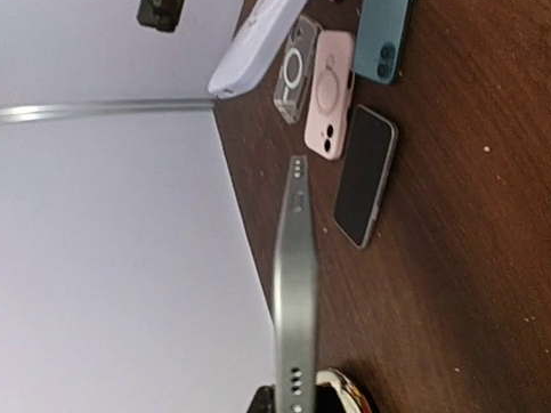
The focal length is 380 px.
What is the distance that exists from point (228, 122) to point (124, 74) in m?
0.294

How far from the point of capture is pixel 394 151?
35.9 cm

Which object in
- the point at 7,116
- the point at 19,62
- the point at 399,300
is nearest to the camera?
the point at 399,300

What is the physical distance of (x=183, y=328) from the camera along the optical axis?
687mm

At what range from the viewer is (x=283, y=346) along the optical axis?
64mm

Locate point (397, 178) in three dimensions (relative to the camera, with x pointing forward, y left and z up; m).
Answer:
(0.360, -0.118, 0.027)

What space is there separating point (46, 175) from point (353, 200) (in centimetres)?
70.8

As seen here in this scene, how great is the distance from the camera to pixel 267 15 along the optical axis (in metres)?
0.198

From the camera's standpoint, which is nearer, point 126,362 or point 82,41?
point 126,362

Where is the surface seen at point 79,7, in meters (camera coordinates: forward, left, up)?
(0.660, 0.413, 0.413)

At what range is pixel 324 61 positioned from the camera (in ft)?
1.442

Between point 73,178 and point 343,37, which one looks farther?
point 73,178

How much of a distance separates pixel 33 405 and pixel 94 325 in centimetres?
19.5

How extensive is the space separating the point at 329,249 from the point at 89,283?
1.570 ft

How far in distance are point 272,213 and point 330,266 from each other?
19.8 centimetres

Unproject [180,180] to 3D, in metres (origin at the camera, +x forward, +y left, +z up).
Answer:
(0.862, 0.217, 0.059)

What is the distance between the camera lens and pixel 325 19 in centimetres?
44.4

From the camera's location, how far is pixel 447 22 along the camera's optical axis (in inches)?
10.81

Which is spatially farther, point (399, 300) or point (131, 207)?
point (131, 207)

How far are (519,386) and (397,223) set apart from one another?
193 millimetres

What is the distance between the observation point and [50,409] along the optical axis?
53.4 cm

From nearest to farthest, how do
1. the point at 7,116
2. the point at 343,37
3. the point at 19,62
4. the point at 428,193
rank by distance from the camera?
the point at 428,193 < the point at 343,37 < the point at 19,62 < the point at 7,116

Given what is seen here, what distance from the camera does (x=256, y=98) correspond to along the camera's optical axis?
685mm
